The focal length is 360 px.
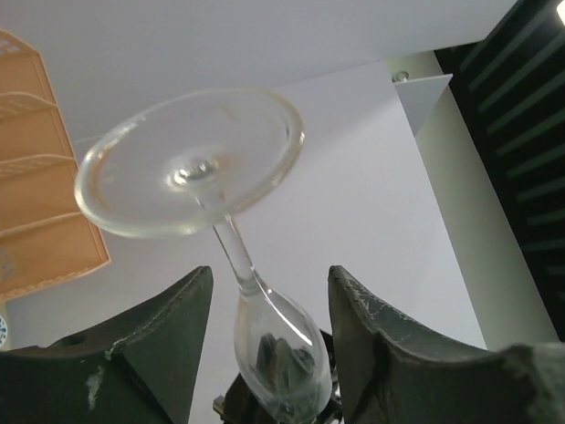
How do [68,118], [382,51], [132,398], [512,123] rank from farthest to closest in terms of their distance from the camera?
[512,123] → [382,51] → [68,118] → [132,398]

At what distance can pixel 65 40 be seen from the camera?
0.556 m

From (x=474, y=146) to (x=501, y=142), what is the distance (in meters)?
0.166

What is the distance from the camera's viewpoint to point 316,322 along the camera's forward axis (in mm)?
750

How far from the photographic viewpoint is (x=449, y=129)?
218.6 cm

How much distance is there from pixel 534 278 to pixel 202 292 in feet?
7.904

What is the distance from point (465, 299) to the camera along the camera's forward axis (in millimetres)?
767

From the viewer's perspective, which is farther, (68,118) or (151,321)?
(68,118)

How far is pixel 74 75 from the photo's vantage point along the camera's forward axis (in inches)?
24.66

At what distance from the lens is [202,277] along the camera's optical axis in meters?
0.129

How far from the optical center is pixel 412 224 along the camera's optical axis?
0.793m

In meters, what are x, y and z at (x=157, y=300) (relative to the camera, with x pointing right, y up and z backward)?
(-0.036, -0.025, -0.102)

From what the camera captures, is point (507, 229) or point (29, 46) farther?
point (507, 229)

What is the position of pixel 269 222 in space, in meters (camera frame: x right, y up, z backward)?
(-0.028, -0.022, -0.788)

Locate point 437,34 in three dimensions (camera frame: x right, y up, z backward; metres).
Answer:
(0.357, 0.410, -0.804)

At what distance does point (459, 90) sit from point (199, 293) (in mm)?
2533

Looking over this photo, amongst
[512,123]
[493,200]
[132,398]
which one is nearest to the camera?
[132,398]

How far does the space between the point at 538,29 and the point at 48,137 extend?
2036mm

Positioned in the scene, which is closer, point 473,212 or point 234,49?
point 234,49

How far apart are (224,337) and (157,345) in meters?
0.692

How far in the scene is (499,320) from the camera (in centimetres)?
192.7

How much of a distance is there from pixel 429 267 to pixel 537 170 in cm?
152.3

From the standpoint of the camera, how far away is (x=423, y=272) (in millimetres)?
775
